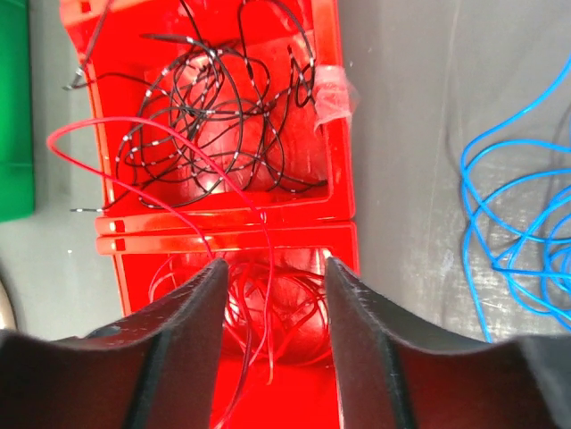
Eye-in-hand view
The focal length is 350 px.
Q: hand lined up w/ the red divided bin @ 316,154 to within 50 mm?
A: Yes
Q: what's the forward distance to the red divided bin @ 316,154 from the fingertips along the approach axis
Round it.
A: Approx. 9 cm
